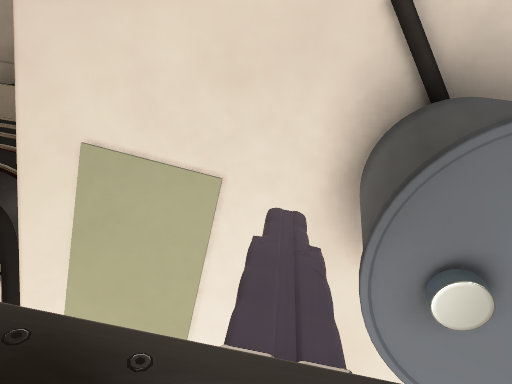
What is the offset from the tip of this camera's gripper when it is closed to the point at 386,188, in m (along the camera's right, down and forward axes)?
(0.070, -0.024, 0.032)

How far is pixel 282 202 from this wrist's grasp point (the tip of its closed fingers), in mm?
189

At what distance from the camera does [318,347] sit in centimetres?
9.5

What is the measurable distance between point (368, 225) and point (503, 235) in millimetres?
78

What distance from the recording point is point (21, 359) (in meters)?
0.064

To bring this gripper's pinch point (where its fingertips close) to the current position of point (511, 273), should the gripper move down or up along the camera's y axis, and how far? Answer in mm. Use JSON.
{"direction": "down", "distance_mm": 24}

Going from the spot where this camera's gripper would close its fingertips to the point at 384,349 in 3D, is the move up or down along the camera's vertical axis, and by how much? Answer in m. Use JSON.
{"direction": "down", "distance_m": 0.079}

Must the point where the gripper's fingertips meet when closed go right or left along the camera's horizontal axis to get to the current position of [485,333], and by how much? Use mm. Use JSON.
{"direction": "right", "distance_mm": 120}

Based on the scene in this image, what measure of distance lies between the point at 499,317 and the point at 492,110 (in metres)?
0.126

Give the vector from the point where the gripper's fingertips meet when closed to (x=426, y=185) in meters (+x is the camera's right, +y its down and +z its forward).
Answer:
(0.075, -0.025, -0.013)

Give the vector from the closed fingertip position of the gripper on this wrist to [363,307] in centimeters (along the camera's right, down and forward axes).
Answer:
(5.1, 5.0, 1.7)

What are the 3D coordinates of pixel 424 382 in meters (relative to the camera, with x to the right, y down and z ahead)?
(0.109, 0.123, 0.234)

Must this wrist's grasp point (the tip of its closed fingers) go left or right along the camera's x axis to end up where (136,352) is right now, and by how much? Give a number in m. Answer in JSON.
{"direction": "left", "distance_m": 0.039}

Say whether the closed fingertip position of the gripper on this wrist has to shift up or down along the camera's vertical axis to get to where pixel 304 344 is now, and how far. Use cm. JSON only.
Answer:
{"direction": "down", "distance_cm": 1.9}

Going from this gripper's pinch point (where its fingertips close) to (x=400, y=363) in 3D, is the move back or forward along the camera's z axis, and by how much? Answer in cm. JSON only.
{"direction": "forward", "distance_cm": 2.7}

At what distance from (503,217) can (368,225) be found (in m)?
0.079

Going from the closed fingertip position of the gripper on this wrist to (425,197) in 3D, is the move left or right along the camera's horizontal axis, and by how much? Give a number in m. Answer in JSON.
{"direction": "right", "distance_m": 0.076}

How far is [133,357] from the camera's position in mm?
68

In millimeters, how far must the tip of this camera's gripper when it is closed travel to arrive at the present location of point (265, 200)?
190

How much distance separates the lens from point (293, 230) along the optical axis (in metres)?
0.173
